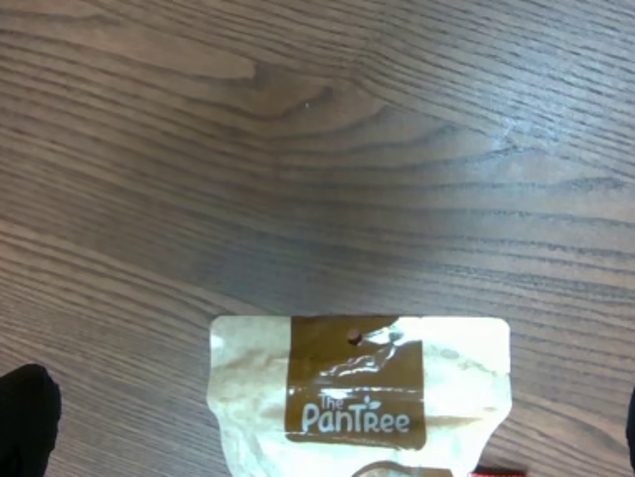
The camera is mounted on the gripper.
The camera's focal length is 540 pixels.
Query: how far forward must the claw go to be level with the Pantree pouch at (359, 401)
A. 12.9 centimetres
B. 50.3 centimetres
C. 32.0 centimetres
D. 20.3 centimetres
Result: A. 12.9 centimetres
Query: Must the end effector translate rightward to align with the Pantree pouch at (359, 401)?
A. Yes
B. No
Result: A. Yes
